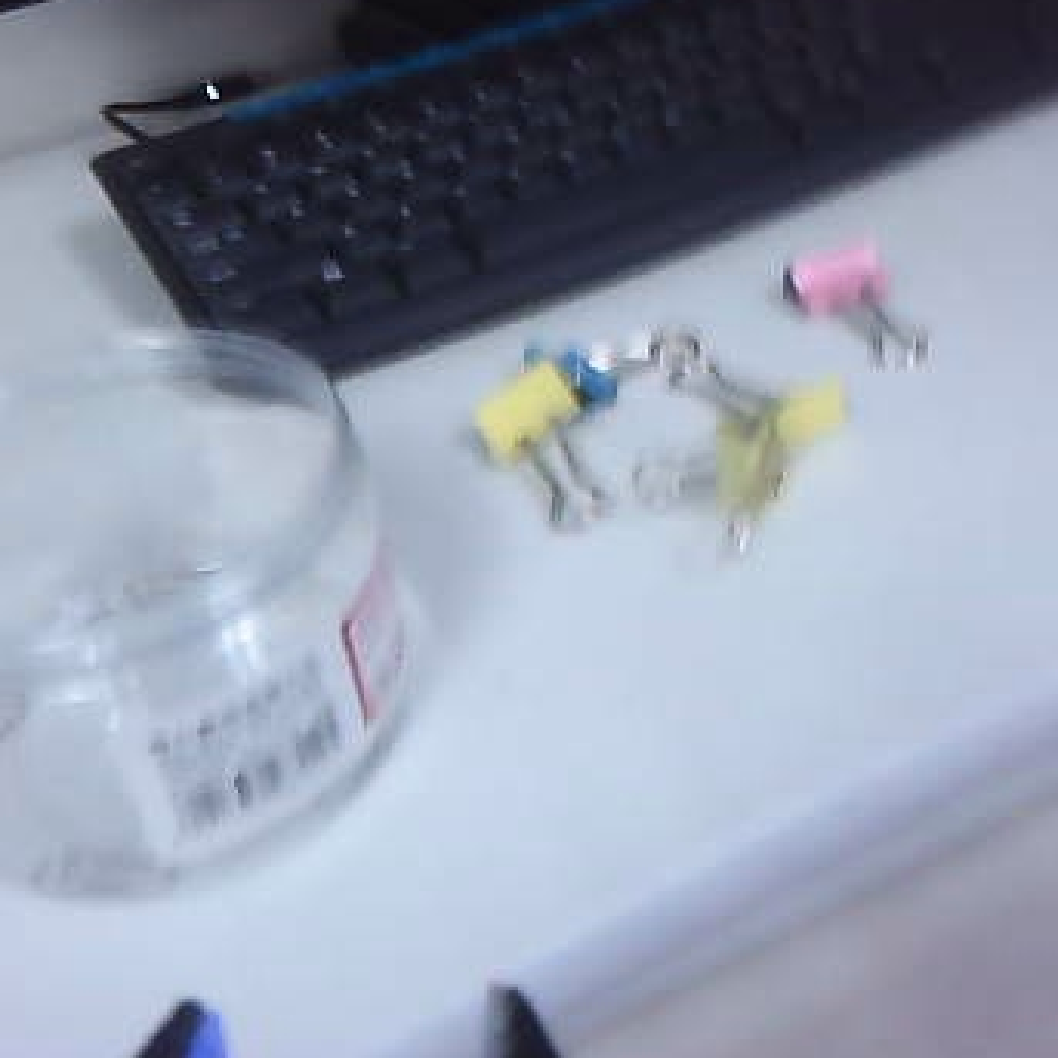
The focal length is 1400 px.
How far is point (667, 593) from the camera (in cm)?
30.9
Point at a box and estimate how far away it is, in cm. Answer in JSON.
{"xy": [134, 612], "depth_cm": 23.2}
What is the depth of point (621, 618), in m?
0.30
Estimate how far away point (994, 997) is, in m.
0.28
